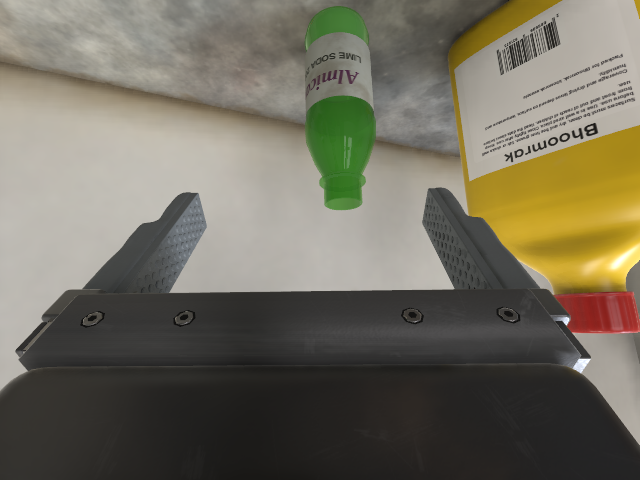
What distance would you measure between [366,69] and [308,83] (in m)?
0.04

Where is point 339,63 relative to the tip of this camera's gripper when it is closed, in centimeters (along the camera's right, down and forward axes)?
(1.6, -10.0, 5.1)

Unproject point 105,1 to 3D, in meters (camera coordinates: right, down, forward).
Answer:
(-0.147, -0.164, 0.223)

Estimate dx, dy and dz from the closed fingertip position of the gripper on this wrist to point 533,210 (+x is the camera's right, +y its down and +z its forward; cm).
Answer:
(13.4, -0.2, 3.5)

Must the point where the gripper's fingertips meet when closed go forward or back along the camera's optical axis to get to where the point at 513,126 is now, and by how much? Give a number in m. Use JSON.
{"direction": "forward", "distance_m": 0.049}

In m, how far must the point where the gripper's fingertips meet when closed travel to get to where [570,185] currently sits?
0.15

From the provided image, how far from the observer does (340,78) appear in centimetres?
21.1

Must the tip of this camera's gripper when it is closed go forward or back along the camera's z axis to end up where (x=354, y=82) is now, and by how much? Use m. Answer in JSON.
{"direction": "forward", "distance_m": 0.049}

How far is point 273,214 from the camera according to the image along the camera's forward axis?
0.34 metres

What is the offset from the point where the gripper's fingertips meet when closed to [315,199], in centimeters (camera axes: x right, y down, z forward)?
(-0.2, -2.9, 19.6)

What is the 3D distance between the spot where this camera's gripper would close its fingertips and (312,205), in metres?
0.19

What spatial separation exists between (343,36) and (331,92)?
0.143ft

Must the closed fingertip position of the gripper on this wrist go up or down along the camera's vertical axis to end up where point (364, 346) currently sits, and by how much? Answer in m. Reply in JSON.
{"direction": "down", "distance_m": 0.037}

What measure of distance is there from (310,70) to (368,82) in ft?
0.14

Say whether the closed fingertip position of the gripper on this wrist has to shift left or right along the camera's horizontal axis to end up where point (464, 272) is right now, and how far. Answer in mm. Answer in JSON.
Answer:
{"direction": "right", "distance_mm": 55}

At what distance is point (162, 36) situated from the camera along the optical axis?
9.90 inches

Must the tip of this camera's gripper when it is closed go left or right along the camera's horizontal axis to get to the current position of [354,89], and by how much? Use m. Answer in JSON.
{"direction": "right", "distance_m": 0.026}

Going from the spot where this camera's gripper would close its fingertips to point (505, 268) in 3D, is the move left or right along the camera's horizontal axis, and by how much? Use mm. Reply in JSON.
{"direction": "right", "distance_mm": 62}

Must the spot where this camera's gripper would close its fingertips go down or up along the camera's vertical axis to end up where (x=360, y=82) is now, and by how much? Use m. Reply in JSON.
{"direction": "up", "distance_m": 0.088}

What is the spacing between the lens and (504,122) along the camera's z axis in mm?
217
